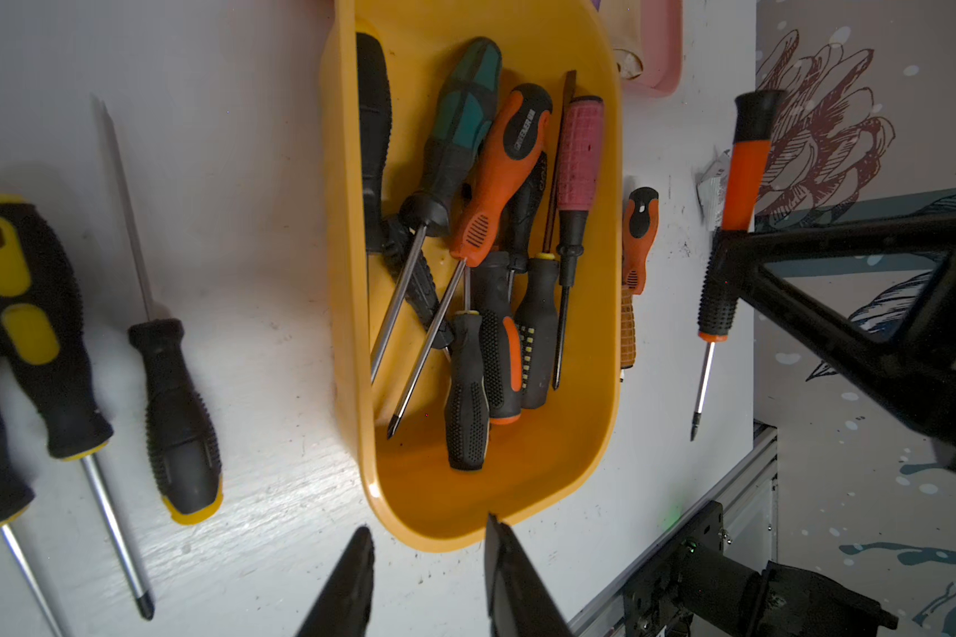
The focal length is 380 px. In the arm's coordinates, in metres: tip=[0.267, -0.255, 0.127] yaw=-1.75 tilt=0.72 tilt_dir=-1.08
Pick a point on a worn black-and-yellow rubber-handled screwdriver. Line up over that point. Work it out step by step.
Worn black-and-yellow rubber-handled screwdriver: pixel (10, 261)
Going straight down, the gripper lands at: (356, 474)
Error right in the picture ≈ -0.092 m
Error up in the picture ≈ 0.069 m
Picture right, in the arm's axes = (cos(yaw), sin(yaw)) = (cos(-1.75), sin(-1.75)) = (-0.178, -0.984)
Picture up, in the arm's axes = (-sin(yaw), cos(yaw)) = (0.984, -0.178)
Move = error right × picture right + error up × picture up = -0.092 × (-0.178, -0.984) + 0.069 × (0.984, -0.178) = (0.084, 0.078) m
Target = tip + move = (0.267, -0.255) + (0.084, 0.078) = (0.351, -0.177) m
Length of the move = √(0.084² + 0.078²) = 0.115 m
Lined up to begin with (within 0.02 m)? 0.115 ≥ 0.02, so no
